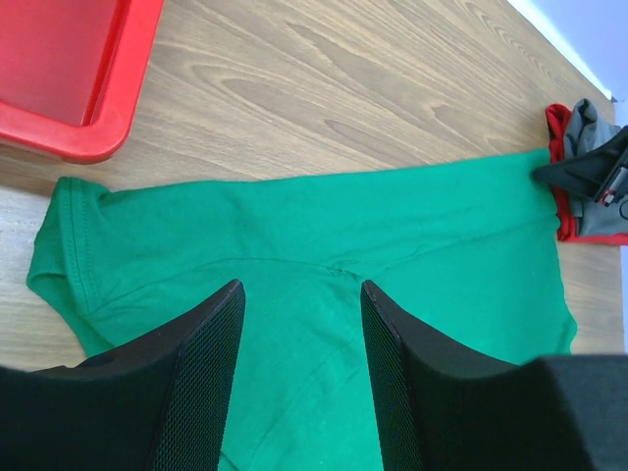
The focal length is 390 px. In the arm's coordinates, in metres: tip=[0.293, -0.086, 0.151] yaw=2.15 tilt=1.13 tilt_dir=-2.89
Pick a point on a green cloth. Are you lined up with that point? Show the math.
Green cloth: pixel (454, 237)
Where the gripper would land if lowered vertically: (197, 292)
Error right in the picture ≈ 0.284 m
Error up in the picture ≈ 0.063 m
Picture right, in the arm's axes = (cos(yaw), sin(yaw)) = (cos(2.15), sin(2.15)) = (-0.547, 0.837)
Picture up, in the arm's axes = (-sin(yaw), cos(yaw)) = (-0.837, -0.547)
Move = error right × picture right + error up × picture up = 0.284 × (-0.547, 0.837) + 0.063 × (-0.837, -0.547) = (-0.208, 0.203) m
Goal = tip + move = (0.293, -0.086) + (-0.208, 0.203) = (0.085, 0.117) m
Length of the move = √((-0.208)² + 0.203²) = 0.291 m
Lined up (within 0.02 m)? 0.291 ≥ 0.02, so no
